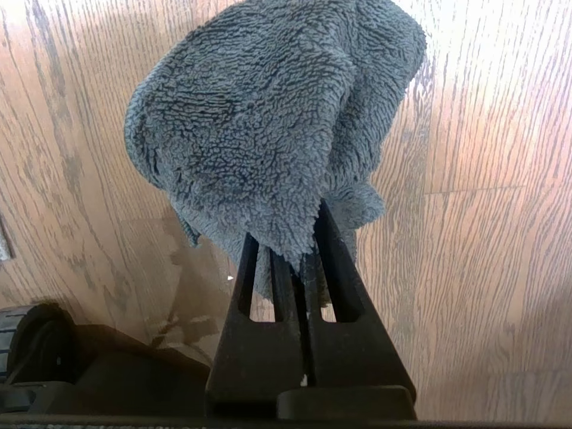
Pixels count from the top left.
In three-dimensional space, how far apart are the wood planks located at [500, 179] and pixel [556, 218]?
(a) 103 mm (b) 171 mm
a
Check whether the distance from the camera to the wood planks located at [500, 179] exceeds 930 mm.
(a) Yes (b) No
b
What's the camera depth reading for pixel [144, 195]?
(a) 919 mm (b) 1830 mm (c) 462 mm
c
